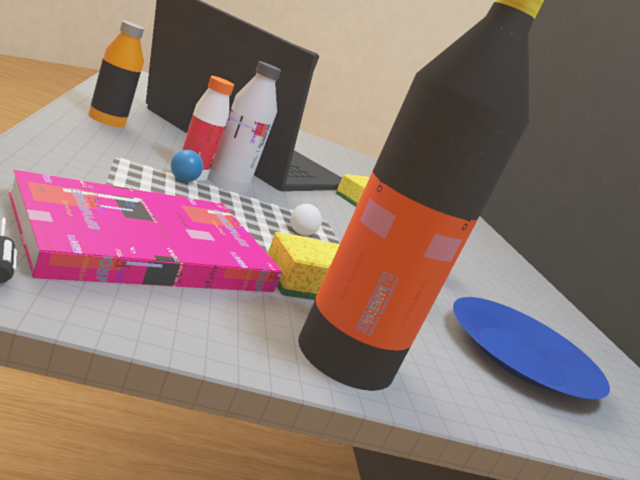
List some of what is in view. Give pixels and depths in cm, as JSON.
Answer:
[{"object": "bottle", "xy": [209, 122], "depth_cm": 73.0}, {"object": "book", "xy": [134, 237], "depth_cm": 48.9}]

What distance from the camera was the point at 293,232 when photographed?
721mm

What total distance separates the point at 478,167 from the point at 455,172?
0.02 m

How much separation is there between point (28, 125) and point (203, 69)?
10.99 inches

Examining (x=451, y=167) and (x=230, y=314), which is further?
(x=230, y=314)

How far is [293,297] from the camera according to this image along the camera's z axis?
560mm

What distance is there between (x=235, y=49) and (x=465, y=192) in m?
0.54

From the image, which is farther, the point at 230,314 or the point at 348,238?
the point at 230,314

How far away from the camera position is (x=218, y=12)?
833mm

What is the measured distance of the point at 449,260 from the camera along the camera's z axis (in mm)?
432

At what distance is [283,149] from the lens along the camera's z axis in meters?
0.83

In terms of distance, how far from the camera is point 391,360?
456 millimetres

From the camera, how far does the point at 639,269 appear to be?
821 mm

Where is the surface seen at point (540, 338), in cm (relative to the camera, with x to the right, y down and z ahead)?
(26.1, 11.7, 69.4)

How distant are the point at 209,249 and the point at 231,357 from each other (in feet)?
0.42

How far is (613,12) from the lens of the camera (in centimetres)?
105.3

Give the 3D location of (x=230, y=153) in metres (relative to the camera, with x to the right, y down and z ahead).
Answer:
(-0.115, -0.111, 0.752)

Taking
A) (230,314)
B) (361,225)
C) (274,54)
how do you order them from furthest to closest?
(274,54)
(230,314)
(361,225)
